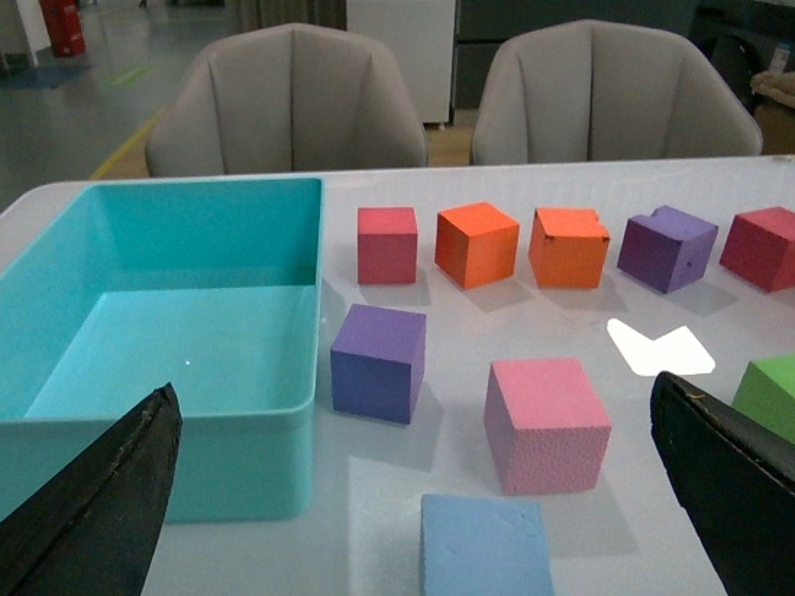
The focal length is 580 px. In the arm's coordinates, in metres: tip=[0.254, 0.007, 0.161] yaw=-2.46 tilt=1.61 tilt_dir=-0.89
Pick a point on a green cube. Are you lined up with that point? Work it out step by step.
Green cube: pixel (781, 395)
Where the gripper would land if lowered straight down: below the picture
Error right in the picture ≈ 0.270 m
Error up in the picture ≈ 0.197 m
Picture right, in the arm's axes = (cos(yaw), sin(yaw)) = (cos(-2.46), sin(-2.46)) = (-0.777, -0.630)
Picture up, in the arm's axes = (-sin(yaw), cos(yaw)) = (0.630, -0.777)
Move = error right × picture right + error up × picture up = 0.270 × (-0.777, -0.630) + 0.197 × (0.630, -0.777) = (-0.086, -0.323) m
New position = tip + move = (0.254, 0.007) + (-0.086, -0.323) = (0.168, -0.316) m
Distance to move = √((-0.086)² + (-0.323)²) = 0.334 m
Lined up (within 0.02 m)? 0.334 ≥ 0.02, so no
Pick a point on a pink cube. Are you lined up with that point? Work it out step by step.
Pink cube: pixel (546, 424)
Where the gripper would land if lowered straight down: below the picture
Error right in the picture ≈ 0.113 m
Error up in the picture ≈ 0.175 m
Picture right, in the arm's axes = (cos(yaw), sin(yaw)) = (cos(-2.46), sin(-2.46)) = (-0.777, -0.630)
Picture up, in the arm's axes = (-sin(yaw), cos(yaw)) = (0.630, -0.777)
Move = error right × picture right + error up × picture up = 0.113 × (-0.777, -0.630) + 0.175 × (0.630, -0.777) = (0.022, -0.207) m
New position = tip + move = (0.254, 0.007) + (0.022, -0.207) = (0.276, -0.200) m
Distance to move = √(0.022² + (-0.207)²) = 0.208 m
Lined up (within 0.02 m)? 0.208 ≥ 0.02, so no
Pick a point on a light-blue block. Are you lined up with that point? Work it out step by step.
Light-blue block: pixel (485, 547)
Where the gripper would land if lowered straight down: below the picture
Error right in the picture ≈ 0.062 m
Error up in the picture ≈ 0.099 m
Picture right, in the arm's axes = (cos(yaw), sin(yaw)) = (cos(-2.46), sin(-2.46)) = (-0.777, -0.630)
Picture up, in the arm's axes = (-sin(yaw), cos(yaw)) = (0.630, -0.777)
Move = error right × picture right + error up × picture up = 0.062 × (-0.777, -0.630) + 0.099 × (0.630, -0.777) = (0.014, -0.116) m
New position = tip + move = (0.254, 0.007) + (0.014, -0.116) = (0.268, -0.109) m
Distance to move = √(0.014² + (-0.116)²) = 0.117 m
Lined up (within 0.02 m)? 0.117 ≥ 0.02, so no
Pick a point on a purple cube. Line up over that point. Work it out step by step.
Purple cube: pixel (377, 362)
Where the gripper would land if lowered straight down: below the picture
Error right in the picture ≈ 0.017 m
Error up in the picture ≈ 0.236 m
Picture right, in the arm's axes = (cos(yaw), sin(yaw)) = (cos(-2.46), sin(-2.46)) = (-0.777, -0.630)
Picture up, in the arm's axes = (-sin(yaw), cos(yaw)) = (0.630, -0.777)
Move = error right × picture right + error up × picture up = 0.017 × (-0.777, -0.630) + 0.236 × (0.630, -0.777) = (0.135, -0.194) m
New position = tip + move = (0.254, 0.007) + (0.135, -0.194) = (0.389, -0.187) m
Distance to move = √(0.135² + (-0.194)²) = 0.236 m
Lined up to begin with (within 0.02 m)? 0.236 ≥ 0.02, so no
